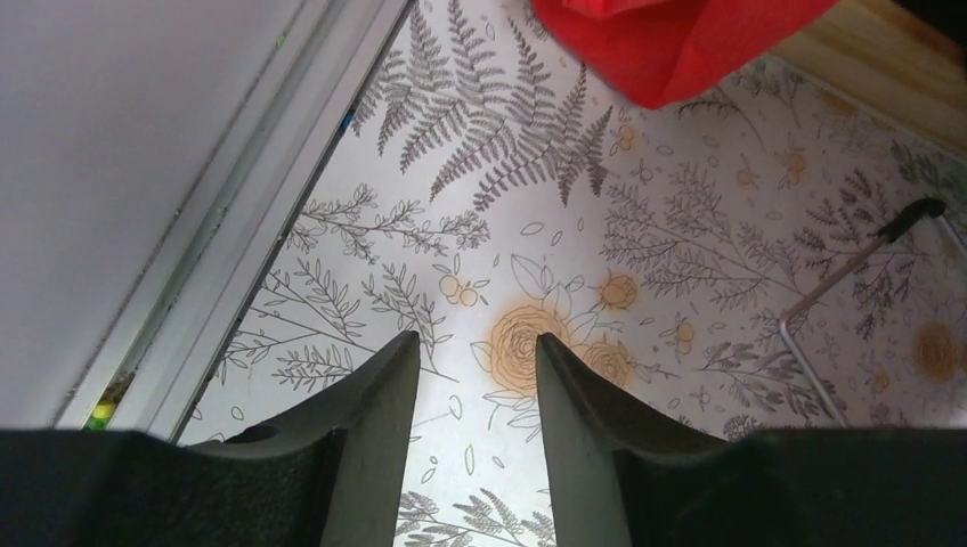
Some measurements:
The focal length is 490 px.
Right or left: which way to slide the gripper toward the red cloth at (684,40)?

right

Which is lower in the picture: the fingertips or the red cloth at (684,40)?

the fingertips

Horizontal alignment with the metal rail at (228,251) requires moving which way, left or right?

left

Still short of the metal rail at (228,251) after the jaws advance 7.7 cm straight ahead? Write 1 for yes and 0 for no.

0

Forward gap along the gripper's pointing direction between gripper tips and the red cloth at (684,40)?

12.9 cm

